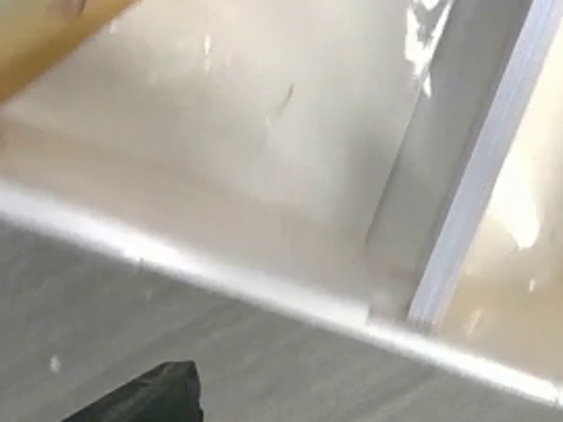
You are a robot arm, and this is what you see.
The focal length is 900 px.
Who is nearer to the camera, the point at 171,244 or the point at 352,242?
the point at 171,244
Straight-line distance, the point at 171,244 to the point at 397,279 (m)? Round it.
0.06 meters
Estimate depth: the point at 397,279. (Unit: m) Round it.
0.24 meters
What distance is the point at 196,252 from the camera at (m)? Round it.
0.21 meters
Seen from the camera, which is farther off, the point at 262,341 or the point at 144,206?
the point at 262,341
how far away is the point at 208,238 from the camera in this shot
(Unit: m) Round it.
0.22 meters
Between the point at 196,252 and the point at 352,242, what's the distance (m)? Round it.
0.07 meters
